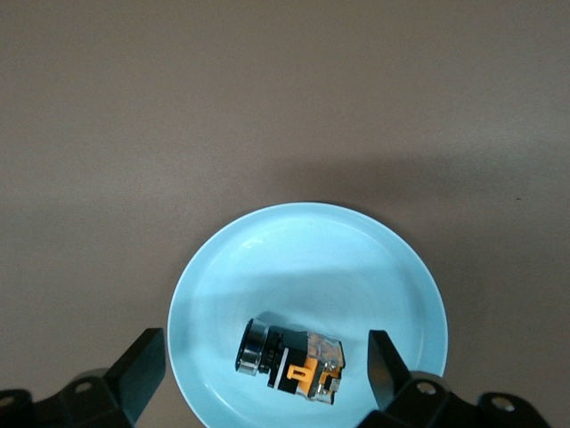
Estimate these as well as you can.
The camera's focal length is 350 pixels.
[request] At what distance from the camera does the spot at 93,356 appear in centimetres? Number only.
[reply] 25.6
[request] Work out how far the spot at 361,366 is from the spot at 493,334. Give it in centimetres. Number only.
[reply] 9.6
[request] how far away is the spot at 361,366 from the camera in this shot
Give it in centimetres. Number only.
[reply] 24.4
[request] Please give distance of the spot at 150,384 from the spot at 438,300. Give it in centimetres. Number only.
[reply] 17.7
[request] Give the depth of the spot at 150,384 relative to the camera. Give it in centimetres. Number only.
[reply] 13.5
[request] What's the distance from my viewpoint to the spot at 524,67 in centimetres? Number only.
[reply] 22.2
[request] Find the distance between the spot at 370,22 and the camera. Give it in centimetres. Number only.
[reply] 22.3
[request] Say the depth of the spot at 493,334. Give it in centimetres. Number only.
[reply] 24.0
